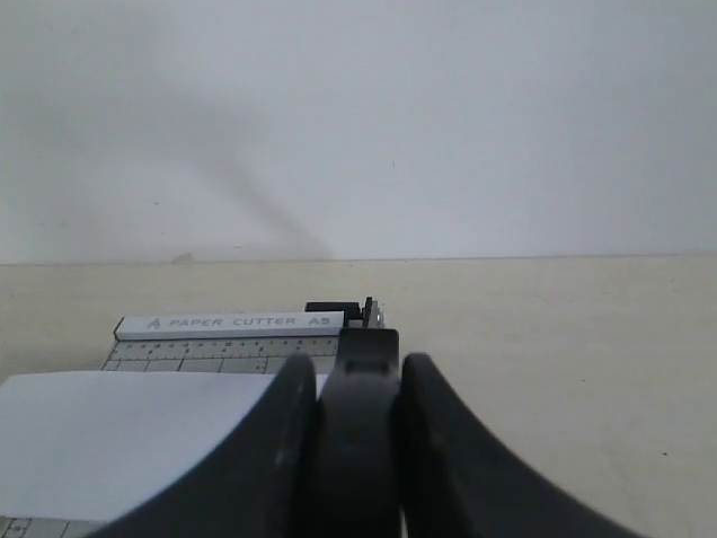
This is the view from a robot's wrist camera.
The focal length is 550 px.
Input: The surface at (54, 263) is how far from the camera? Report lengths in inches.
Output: It's about 22.3 inches away.
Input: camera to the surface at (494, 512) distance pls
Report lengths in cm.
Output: The surface at (494, 512) sits about 6.5 centimetres away.
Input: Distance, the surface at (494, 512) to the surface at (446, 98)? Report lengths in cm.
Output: Roughly 40.8 centimetres in a straight line.
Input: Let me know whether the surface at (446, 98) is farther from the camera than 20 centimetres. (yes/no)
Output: Yes.
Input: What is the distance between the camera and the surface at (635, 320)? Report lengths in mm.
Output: Its depth is about 439 millimetres.
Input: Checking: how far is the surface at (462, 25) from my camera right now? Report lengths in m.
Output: Roughly 0.401 metres.
